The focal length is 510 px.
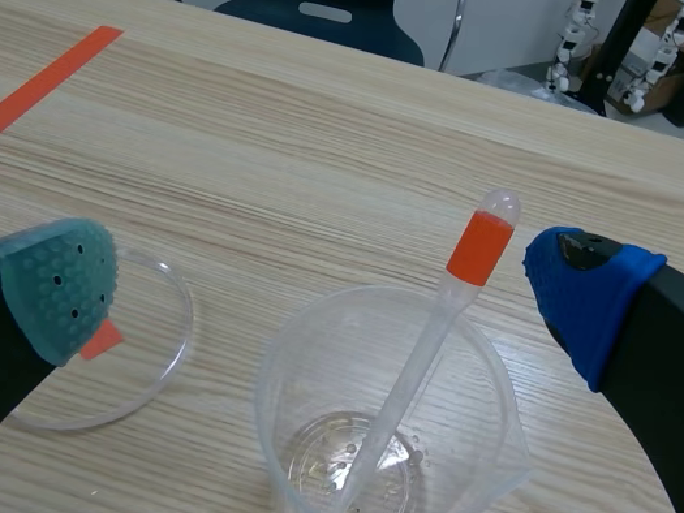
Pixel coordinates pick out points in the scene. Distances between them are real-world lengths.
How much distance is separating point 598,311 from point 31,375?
3.96 inches

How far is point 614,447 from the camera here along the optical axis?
0.241 m

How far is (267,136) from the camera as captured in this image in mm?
348

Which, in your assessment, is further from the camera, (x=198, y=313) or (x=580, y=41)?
(x=580, y=41)

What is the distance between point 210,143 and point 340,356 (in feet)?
0.669

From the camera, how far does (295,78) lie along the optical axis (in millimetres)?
390

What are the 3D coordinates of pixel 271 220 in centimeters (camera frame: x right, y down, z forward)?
(-4.1, -2.1, 30.4)

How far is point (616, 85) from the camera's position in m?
1.635

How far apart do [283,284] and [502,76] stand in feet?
4.757

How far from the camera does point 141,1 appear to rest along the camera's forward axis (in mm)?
433

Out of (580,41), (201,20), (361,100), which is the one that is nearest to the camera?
(361,100)

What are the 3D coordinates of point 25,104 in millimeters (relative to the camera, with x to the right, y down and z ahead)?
(-209, -101, 341)

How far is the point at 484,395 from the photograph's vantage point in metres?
0.161

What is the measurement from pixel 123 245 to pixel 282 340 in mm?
165

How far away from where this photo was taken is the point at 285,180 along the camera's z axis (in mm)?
325

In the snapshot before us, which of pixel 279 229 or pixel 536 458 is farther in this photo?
pixel 279 229

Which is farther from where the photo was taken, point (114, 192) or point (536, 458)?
point (114, 192)

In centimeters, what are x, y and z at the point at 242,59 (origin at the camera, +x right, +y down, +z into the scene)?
(-7.8, -15.6, 39.9)

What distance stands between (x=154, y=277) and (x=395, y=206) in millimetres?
147

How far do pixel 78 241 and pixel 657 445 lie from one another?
106 mm

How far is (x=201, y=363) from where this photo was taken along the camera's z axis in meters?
0.247

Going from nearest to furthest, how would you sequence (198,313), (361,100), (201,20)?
(198,313), (361,100), (201,20)

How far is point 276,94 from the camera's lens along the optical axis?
0.376m
